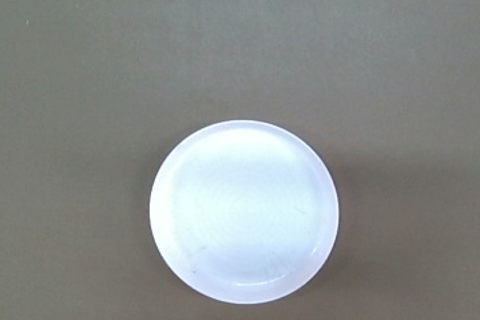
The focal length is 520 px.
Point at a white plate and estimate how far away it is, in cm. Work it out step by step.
Position in the image: (244, 201)
Edges: (150, 211), (337, 211)
Size in pixels = 337 - 150 = 187 px
Actual size: about 18.4 cm
Distance from the camera = focal length * actual size / size in pixels = 520 * 18.4 / 187 = 51.2 cm
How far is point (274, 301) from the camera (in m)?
0.556
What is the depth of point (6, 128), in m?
0.506
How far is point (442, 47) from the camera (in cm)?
48.3
